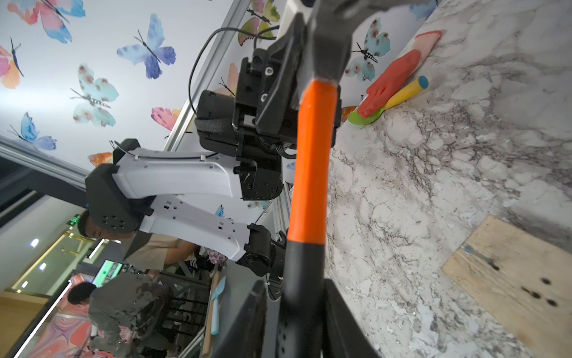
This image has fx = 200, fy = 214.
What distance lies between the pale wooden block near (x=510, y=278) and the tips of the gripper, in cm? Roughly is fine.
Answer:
Estimated at 23 cm.
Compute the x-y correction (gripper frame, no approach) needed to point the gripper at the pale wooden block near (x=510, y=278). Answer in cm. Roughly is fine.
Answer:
You'd move 21 cm right and 8 cm down.
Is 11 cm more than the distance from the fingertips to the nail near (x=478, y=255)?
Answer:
No
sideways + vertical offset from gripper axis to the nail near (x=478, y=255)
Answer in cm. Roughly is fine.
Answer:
It's 19 cm right and 7 cm down.
